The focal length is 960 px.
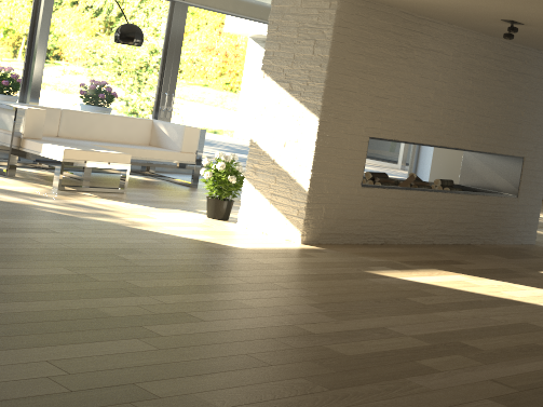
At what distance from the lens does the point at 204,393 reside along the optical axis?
338 cm

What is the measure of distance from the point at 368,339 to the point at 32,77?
649cm

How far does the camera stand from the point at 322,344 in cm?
436

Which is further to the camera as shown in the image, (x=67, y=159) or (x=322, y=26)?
(x=67, y=159)

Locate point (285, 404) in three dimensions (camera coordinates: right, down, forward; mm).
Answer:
(46, 694, 3422)

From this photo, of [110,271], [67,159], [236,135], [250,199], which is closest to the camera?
[110,271]

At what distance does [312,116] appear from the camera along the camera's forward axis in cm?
735

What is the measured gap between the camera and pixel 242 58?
12.3m

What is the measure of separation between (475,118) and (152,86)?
4119 mm

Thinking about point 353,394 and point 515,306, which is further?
point 515,306

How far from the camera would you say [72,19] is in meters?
10.3

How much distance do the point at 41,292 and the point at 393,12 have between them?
4342 mm

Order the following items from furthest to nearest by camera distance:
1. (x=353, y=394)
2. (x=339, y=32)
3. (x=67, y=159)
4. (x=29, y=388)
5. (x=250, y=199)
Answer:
(x=67, y=159), (x=250, y=199), (x=339, y=32), (x=353, y=394), (x=29, y=388)

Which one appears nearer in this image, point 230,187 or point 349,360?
point 349,360

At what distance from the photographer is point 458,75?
8.58 metres

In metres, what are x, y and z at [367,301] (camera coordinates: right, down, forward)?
(0.54, 0.55, 5.54)

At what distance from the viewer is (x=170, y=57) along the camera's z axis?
11.4 meters

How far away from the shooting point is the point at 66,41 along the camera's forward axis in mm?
10297

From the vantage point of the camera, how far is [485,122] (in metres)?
9.05

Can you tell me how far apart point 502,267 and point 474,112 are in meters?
1.62

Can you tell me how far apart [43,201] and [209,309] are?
3184 mm

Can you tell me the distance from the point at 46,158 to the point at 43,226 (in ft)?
7.30

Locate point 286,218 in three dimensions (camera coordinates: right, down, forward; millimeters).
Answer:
(114, 113, 7494)
